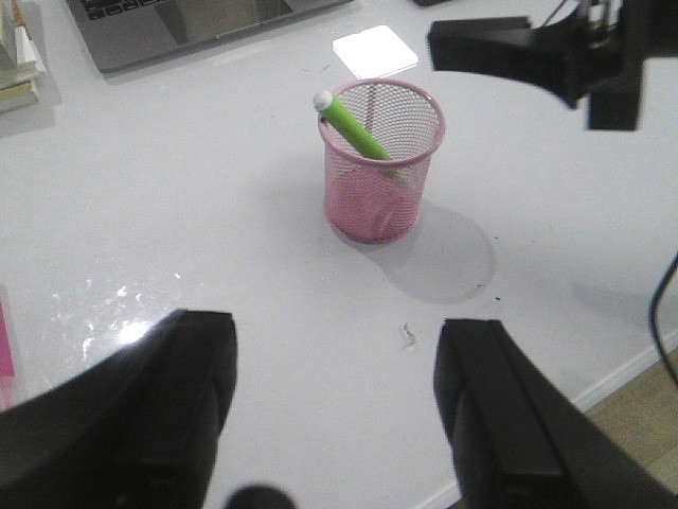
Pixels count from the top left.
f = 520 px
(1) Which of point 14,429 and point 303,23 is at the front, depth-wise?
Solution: point 14,429
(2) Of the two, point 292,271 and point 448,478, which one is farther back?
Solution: point 292,271
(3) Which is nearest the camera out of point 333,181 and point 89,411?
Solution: point 89,411
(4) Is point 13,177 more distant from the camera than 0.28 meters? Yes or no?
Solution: yes
